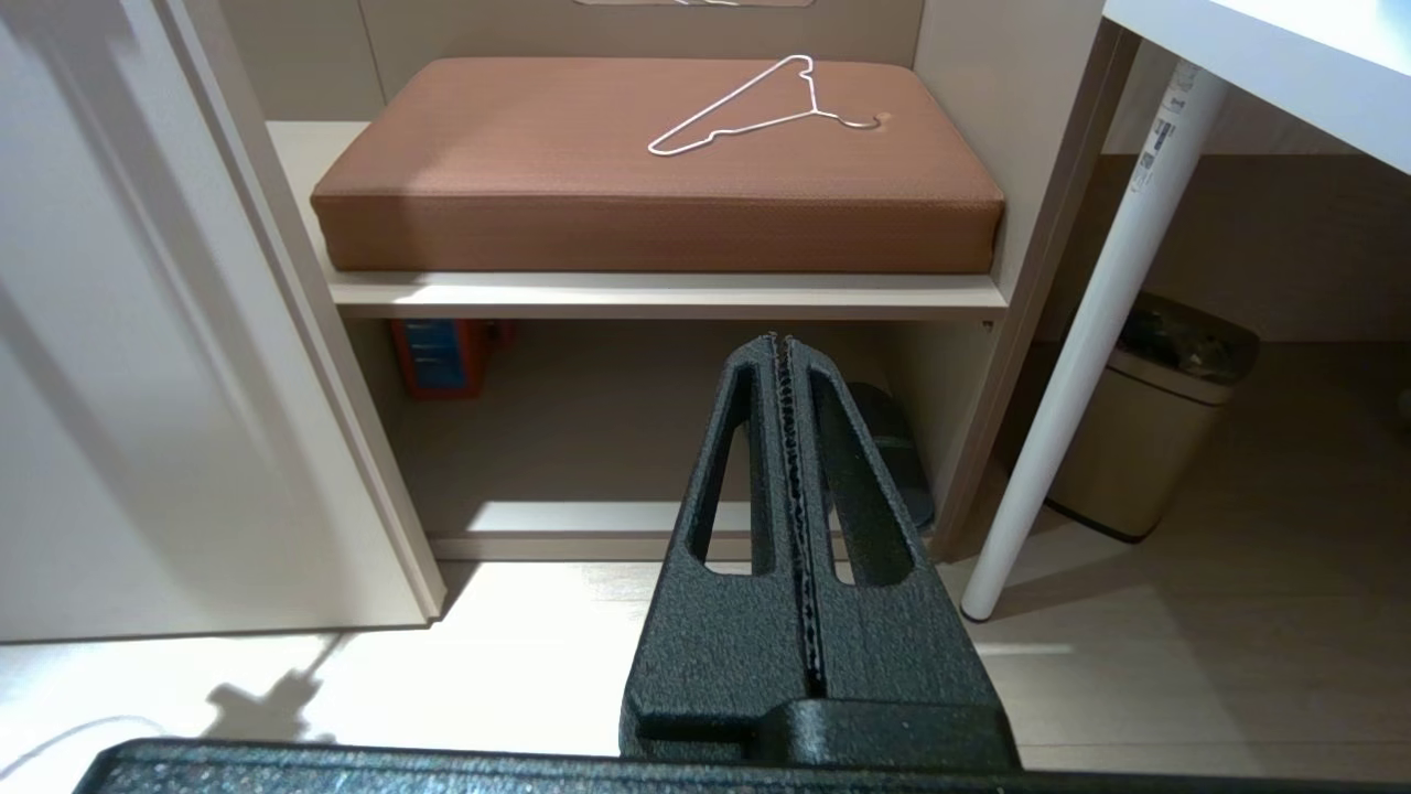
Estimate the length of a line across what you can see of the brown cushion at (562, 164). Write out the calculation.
Physical size ~ 65.8 cm
Endpoints: (334, 163), (981, 166)
Size in the image = sqrt((981 - 334)**2 + (166 - 163)**2) = 647 px
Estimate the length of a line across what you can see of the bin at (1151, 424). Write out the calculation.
Physical size ~ 32.1 cm
Endpoints: (1102, 531), (1204, 312)
Size in the image = sqrt((1204 - 1102)**2 + (531 - 312)**2) = 242 px
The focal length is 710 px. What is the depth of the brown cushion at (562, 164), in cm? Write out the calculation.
Distance = focal length * physical size / size in the image = 710 * 65.8 / 647 = 72.2 cm
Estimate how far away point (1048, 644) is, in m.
0.870
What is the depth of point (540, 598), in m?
0.922
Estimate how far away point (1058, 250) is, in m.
0.646
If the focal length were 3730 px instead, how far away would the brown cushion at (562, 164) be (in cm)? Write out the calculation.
Distance = focal length * physical size / size in the image = 3730 * 65.8 / 647 = 379.3 cm
